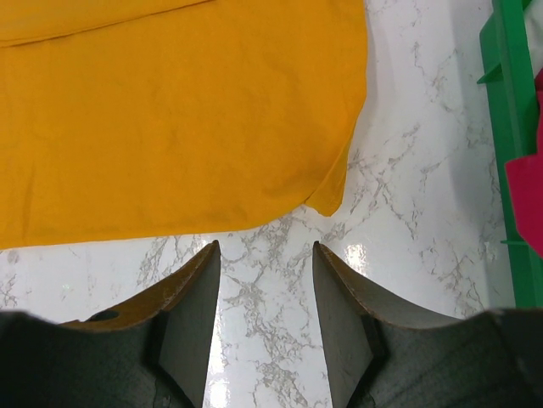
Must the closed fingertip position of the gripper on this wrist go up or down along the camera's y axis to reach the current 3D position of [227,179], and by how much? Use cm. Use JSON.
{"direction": "up", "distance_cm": 4.2}

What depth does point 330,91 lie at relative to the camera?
0.272 metres

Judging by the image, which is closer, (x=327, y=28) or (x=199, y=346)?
(x=199, y=346)

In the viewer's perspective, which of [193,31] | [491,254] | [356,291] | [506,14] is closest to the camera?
[356,291]

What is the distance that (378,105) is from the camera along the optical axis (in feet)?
0.907

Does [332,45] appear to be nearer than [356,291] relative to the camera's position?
No

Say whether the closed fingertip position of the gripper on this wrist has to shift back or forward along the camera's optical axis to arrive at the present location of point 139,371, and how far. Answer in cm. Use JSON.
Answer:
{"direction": "back", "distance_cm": 9.1}

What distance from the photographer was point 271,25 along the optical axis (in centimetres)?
29.4

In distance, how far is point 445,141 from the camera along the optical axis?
0.266 m

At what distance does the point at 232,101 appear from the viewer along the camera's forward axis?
0.294 metres

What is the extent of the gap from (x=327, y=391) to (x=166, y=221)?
196 millimetres

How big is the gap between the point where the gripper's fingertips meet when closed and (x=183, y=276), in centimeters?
5.1

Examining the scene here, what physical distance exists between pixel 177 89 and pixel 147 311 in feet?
0.872

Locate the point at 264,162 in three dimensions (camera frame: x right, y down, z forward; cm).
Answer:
(-0.5, -3.6, 28.4)

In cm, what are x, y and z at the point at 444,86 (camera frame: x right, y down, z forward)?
(14.3, -9.7, 27.0)

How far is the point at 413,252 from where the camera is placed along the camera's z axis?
26.3 cm

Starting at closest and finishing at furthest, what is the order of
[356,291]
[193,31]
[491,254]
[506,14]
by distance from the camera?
[356,291] → [506,14] → [491,254] → [193,31]

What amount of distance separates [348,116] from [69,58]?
0.276 meters

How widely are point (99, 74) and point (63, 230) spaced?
15.3 cm

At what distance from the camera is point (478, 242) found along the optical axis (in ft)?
0.842

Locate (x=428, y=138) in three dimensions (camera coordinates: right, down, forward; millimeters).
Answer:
(129, -54, 268)

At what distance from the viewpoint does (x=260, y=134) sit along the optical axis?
0.287 meters

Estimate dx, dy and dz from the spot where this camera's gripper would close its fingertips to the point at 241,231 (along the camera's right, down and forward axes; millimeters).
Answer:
(-23, 2, 136)

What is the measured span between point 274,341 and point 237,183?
5.35 inches

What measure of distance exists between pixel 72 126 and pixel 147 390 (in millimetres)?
321

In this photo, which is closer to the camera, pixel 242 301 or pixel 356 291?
pixel 356 291

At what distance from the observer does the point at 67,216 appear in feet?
1.014
